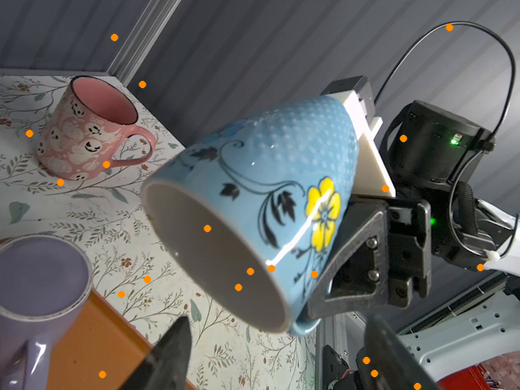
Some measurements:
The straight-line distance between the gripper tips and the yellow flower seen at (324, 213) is 43 millimetres.
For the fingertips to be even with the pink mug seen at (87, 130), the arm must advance 282 millimetres.
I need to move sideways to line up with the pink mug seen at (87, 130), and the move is 240 millimetres to the left.
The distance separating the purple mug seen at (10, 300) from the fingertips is 220 millimetres.
